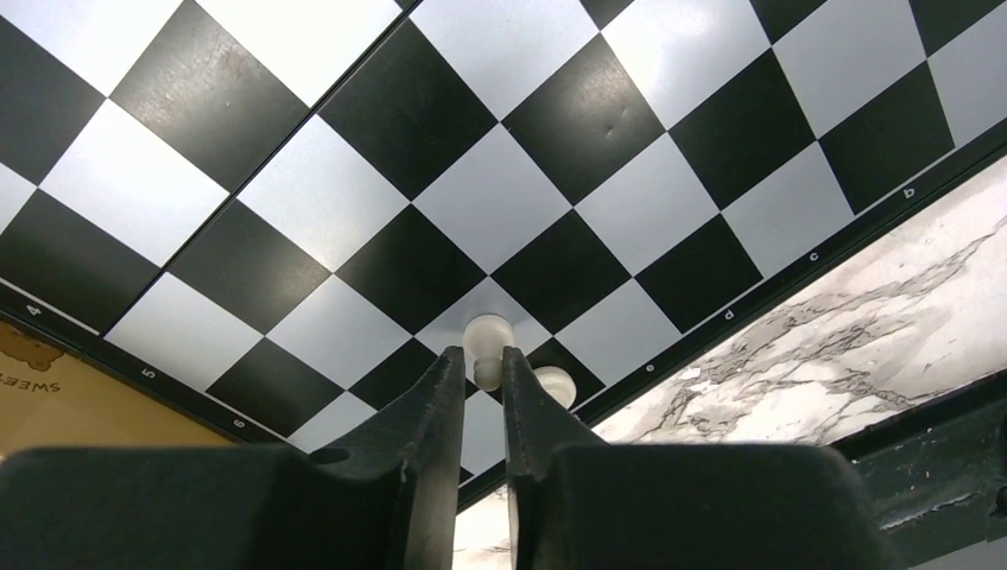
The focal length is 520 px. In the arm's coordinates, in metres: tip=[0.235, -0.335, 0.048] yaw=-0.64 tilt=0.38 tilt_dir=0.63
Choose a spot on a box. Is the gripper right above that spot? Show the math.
Box: pixel (70, 403)
Spot straight below the gripper: (480, 335)
Gap right in the image ≈ -0.117 m
Gap up in the image ≈ -0.009 m
Image right, in the arm's axes = (cos(yaw), sin(yaw)) = (cos(-0.64), sin(-0.64)) = (0.802, -0.597)
Image up, in the arm's axes = (-sin(yaw), cos(yaw)) = (0.597, 0.802)
Move = gap right × image right + gap up × image up = -0.117 × (0.802, -0.597) + (-0.009) × (0.597, 0.802) = (-0.099, 0.063) m
Target = tip + move = (0.235, -0.335) + (-0.099, 0.063) = (0.136, -0.272) m
Distance to move = √((-0.099)² + 0.063²) = 0.117 m
Lined up (within 0.02 m)? 0.117 ≥ 0.02, so no
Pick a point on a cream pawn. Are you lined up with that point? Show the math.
Cream pawn: pixel (487, 337)
Spot straight below the gripper: (480, 335)
Gap right in the image ≈ 0.002 m
Gap up in the image ≈ 0.001 m
Image right, in the arm's axes = (cos(yaw), sin(yaw)) = (cos(-0.64), sin(-0.64)) = (0.802, -0.597)
Image up, in the arm's axes = (-sin(yaw), cos(yaw)) = (0.597, 0.802)
Move = gap right × image right + gap up × image up = 0.002 × (0.802, -0.597) + 0.001 × (0.597, 0.802) = (0.002, 0.000) m
Target = tip + move = (0.235, -0.335) + (0.002, 0.000) = (0.237, -0.335) m
Distance to move = √(0.002² + 0.000²) = 0.002 m
Lined up (within 0.02 m)? 0.002 < 0.02, so yes
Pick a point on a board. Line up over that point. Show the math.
Board: pixel (665, 203)
Spot straight below the gripper: (480, 335)
Gap right in the image ≈ 0.054 m
Gap up in the image ≈ 0.040 m
Image right, in the arm's axes = (cos(yaw), sin(yaw)) = (cos(-0.64), sin(-0.64)) = (0.802, -0.597)
Image up, in the arm's axes = (-sin(yaw), cos(yaw)) = (0.597, 0.802)
Move = gap right × image right + gap up × image up = 0.054 × (0.802, -0.597) + 0.040 × (0.597, 0.802) = (0.067, 0.000) m
Target = tip + move = (0.235, -0.335) + (0.067, 0.000) = (0.302, -0.335) m
Distance to move = √(0.067² + 0.000²) = 0.067 m
Lined up already (within 0.02 m)? 0.067 ≥ 0.02, so no
